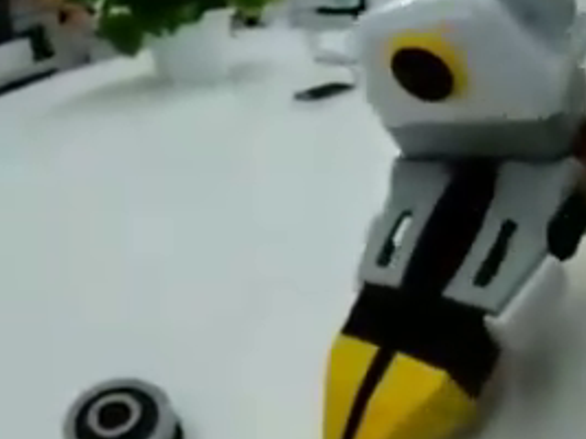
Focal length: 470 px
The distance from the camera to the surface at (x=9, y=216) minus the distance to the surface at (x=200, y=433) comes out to 18 centimetres.
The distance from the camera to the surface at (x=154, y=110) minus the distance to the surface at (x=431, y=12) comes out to 48 centimetres.
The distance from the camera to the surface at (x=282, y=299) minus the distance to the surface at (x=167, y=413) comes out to 9 centimetres.
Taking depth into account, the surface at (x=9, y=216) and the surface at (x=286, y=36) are 134 centimetres apart.
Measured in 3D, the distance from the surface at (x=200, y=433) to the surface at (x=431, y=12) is 16 centimetres.
